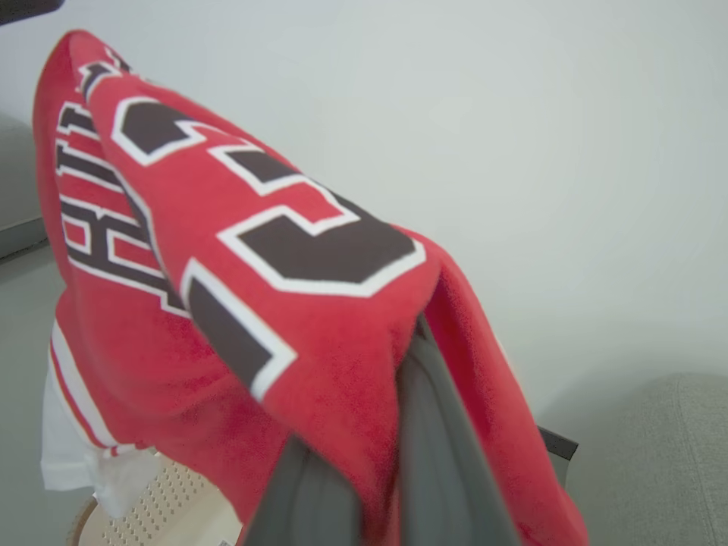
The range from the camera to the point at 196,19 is 61cm.
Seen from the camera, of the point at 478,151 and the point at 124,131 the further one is the point at 478,151.
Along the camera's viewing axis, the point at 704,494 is 28cm out.
